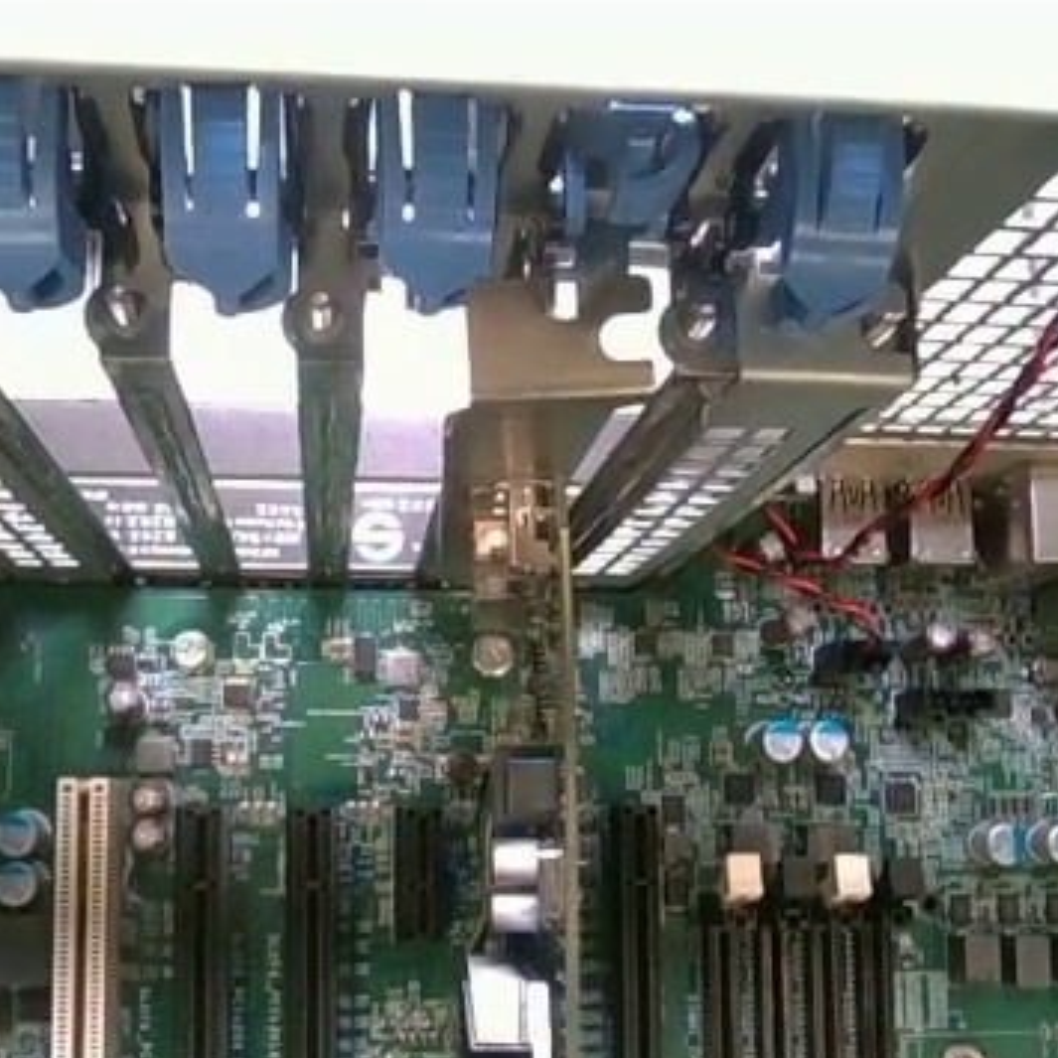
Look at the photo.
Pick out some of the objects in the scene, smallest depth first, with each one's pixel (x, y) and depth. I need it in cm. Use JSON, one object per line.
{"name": "blue plastic clip", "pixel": [227, 225], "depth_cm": 10.9}
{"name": "blue plastic clip", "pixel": [436, 216], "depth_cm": 11.0}
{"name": "blue plastic clip", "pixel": [838, 192], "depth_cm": 11.1}
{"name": "blue plastic clip", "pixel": [645, 156], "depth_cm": 11.3}
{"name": "black memory slot", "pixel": [418, 832], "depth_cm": 22.2}

